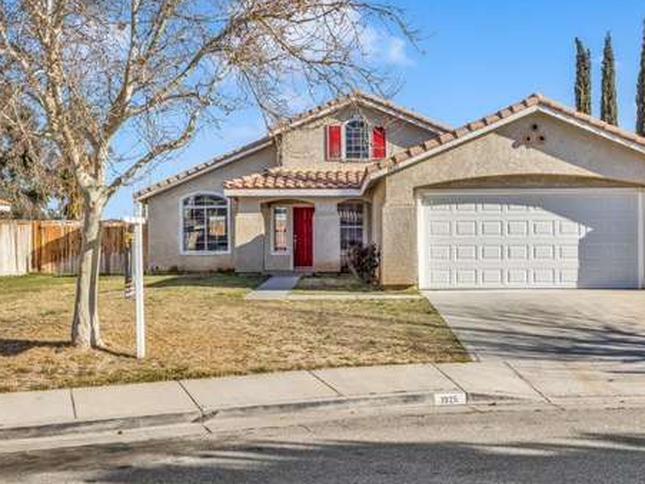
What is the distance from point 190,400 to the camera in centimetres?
797

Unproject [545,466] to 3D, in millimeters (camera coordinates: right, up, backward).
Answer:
(1630, -1635, -5677)

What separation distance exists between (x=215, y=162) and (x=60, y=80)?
16601 millimetres

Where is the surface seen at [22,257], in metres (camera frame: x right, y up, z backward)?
(-10.76, -0.54, -28.10)

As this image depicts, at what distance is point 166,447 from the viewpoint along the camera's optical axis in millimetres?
6517

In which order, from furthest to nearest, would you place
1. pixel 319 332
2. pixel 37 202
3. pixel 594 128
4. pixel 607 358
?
pixel 37 202 > pixel 594 128 > pixel 319 332 > pixel 607 358

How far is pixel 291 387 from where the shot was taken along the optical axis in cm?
850

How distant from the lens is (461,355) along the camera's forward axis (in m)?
10.3

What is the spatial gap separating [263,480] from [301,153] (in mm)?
20857

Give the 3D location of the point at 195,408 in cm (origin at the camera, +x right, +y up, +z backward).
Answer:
(-124, -163, -763)

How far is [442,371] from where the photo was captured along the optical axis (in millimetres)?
9293

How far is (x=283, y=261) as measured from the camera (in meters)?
25.7

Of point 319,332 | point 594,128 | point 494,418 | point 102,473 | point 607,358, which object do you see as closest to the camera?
point 102,473

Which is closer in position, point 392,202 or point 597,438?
point 597,438

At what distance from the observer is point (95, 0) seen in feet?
33.9

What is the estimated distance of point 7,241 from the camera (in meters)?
27.3

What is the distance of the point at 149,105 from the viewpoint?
10.3 m

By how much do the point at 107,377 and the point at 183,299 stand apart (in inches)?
312

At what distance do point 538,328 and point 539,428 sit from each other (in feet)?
19.4

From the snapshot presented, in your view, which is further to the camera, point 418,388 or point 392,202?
point 392,202

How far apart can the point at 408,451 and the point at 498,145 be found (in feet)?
40.4

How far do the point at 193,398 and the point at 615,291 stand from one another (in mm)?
12344
